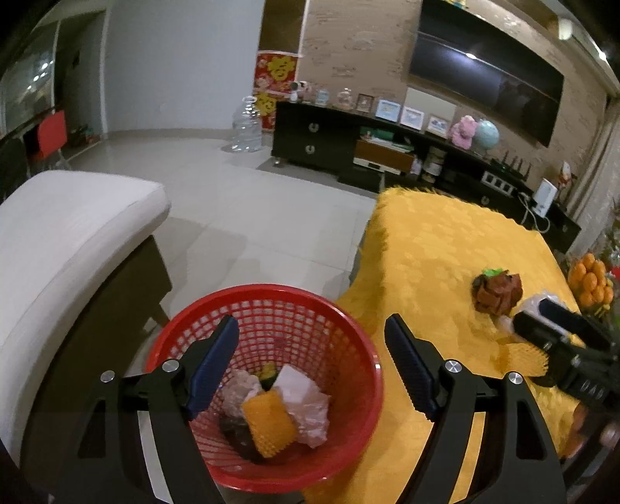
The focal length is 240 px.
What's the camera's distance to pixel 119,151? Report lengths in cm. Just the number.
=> 165.5
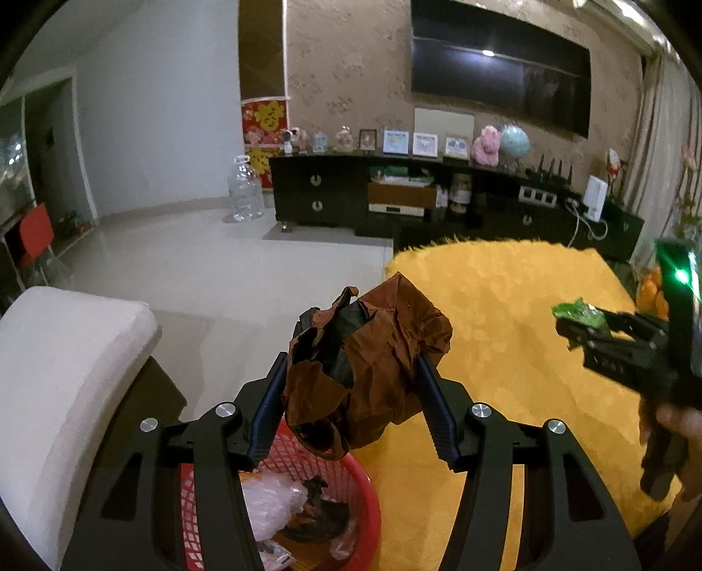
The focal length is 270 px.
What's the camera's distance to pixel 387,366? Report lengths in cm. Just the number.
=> 9.7
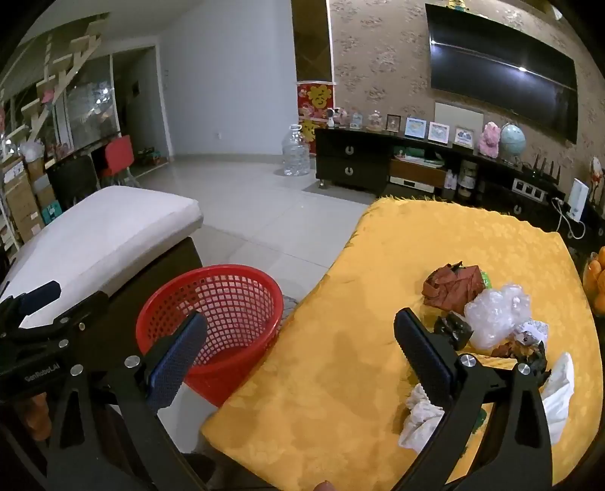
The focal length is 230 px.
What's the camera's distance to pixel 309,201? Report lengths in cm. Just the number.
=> 146.9
